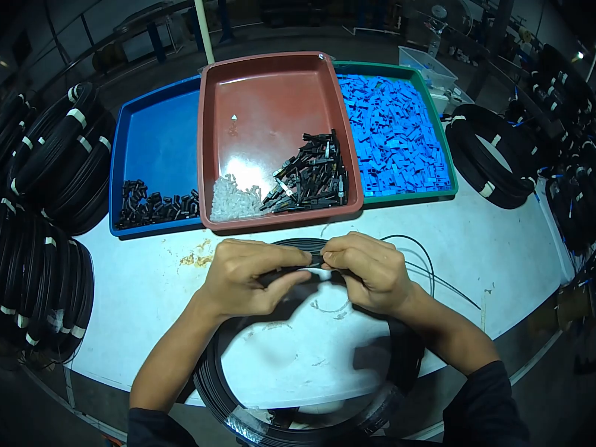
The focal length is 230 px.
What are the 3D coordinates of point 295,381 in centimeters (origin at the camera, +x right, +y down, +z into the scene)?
(-0.2, 22.2, 26.9)

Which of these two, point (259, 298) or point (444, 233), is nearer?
point (259, 298)

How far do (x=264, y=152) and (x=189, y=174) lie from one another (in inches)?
5.93

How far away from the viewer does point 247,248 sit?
0.217 metres

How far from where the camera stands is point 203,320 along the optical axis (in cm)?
22.2

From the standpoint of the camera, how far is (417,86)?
419 mm

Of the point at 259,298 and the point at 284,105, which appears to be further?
the point at 284,105

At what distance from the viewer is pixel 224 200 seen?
1.230 ft

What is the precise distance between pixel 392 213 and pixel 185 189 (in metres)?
0.389

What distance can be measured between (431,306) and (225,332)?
0.286m

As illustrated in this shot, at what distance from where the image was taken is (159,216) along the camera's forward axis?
372 mm

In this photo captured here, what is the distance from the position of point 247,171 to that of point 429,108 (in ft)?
1.378

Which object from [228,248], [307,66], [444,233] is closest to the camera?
[228,248]

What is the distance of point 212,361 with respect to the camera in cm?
25.5

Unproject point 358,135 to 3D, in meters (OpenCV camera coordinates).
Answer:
(0.114, -0.167, 0.402)

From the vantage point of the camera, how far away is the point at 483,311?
0.293 meters

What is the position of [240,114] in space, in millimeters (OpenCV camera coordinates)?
(-113, -219, 412)

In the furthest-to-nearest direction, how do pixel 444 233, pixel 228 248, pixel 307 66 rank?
pixel 307 66 → pixel 444 233 → pixel 228 248

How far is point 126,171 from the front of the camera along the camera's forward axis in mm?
396

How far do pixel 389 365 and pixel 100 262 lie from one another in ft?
1.895

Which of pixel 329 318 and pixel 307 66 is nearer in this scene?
pixel 329 318

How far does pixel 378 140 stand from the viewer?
1.328ft

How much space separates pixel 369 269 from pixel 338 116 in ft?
0.983
